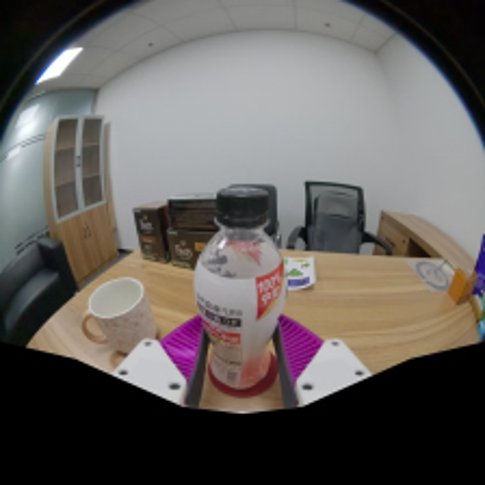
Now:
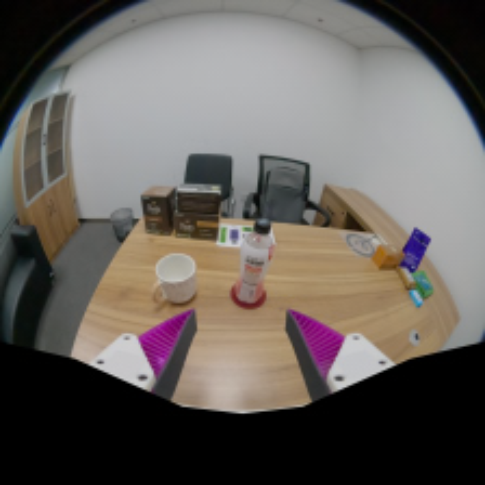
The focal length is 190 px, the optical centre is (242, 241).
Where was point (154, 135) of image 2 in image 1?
[193, 167]
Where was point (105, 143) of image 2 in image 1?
[143, 174]
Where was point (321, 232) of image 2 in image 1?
[382, 262]
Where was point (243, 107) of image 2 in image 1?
[283, 131]
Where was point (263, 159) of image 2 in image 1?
[309, 185]
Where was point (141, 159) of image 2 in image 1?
[181, 192]
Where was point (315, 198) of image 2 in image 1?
[372, 228]
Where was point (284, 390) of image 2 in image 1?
out of view
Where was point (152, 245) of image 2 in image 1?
[142, 272]
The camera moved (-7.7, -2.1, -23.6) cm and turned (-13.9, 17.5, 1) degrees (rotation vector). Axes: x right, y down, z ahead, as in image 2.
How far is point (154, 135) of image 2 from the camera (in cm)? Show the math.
Match in image 1: (193, 167)
Lens distortion: too large to triangulate
Depth ≈ 143.8 cm
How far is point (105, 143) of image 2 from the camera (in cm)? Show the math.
Match in image 1: (143, 174)
Lens distortion: too large to triangulate
Depth ≈ 136.9 cm
